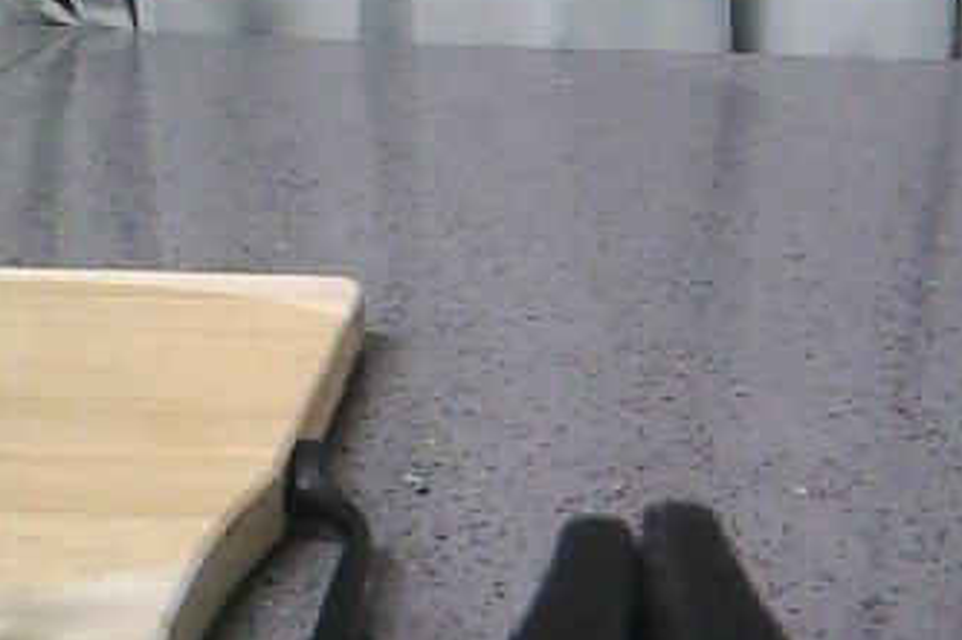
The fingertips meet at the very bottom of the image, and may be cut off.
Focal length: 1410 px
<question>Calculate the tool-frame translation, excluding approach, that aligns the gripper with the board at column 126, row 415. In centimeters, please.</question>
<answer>11.2 centimeters left / 7.5 centimeters down</answer>
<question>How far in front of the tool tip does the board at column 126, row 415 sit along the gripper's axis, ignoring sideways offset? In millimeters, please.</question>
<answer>roughly 176 millimeters</answer>
